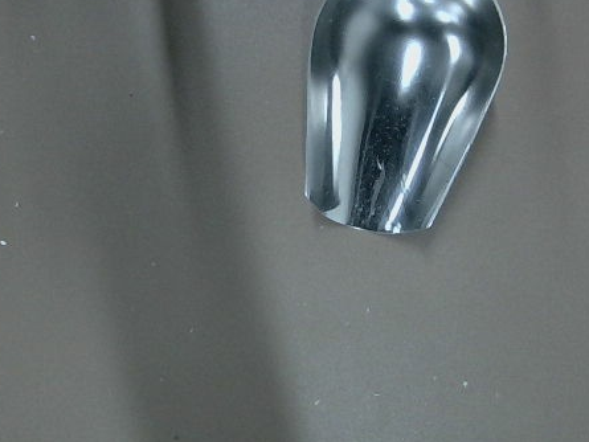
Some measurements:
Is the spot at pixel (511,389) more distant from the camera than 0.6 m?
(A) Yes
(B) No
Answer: (B)
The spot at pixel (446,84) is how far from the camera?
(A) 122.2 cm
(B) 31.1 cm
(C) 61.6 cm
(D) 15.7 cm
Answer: (B)
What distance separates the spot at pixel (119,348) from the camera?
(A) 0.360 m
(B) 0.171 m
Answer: (A)
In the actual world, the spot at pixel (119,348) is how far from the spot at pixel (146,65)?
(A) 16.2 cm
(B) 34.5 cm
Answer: (A)
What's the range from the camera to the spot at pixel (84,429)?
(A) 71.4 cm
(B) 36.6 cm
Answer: (B)
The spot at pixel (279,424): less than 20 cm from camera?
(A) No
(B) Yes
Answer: (A)
